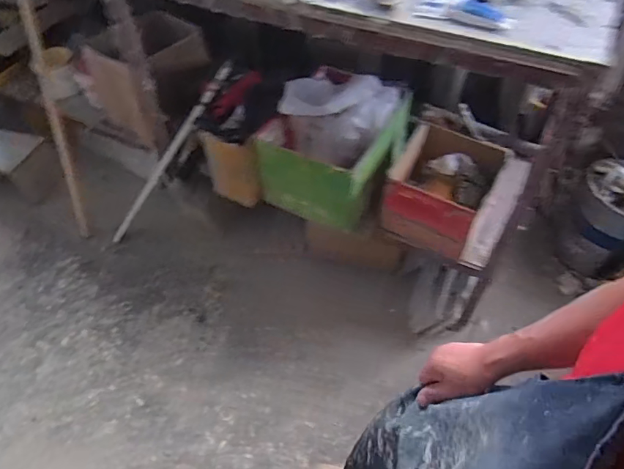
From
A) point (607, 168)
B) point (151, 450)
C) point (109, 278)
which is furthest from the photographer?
point (109, 278)

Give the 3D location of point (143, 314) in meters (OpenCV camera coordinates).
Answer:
(-0.611, 0.291, 1.641)

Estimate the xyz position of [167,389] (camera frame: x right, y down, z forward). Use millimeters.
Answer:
(-469, 502, 1464)

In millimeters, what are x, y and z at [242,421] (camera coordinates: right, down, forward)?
(-217, 578, 1401)

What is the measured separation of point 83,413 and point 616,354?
1525 millimetres

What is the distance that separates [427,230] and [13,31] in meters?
1.763

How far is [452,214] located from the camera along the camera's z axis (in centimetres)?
124.2

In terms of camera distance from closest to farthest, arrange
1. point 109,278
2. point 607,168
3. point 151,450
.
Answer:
point 151,450
point 607,168
point 109,278

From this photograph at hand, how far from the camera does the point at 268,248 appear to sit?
5.888ft

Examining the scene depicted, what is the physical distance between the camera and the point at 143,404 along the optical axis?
1443mm

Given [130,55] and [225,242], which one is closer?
[130,55]

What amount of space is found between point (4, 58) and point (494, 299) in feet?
7.621

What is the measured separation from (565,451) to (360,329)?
1.325 m

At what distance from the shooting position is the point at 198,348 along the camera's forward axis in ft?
5.080

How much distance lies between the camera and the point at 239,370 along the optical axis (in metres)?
1.493

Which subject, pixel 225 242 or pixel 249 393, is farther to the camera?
pixel 225 242

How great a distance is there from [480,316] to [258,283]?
0.925 m

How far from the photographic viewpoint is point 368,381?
1.452m

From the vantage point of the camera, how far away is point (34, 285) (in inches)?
68.27

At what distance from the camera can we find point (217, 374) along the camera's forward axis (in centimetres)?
147.9

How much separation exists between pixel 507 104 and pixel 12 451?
6.926 ft

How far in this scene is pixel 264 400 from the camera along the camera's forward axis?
1.431 m

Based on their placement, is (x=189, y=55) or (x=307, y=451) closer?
(x=307, y=451)
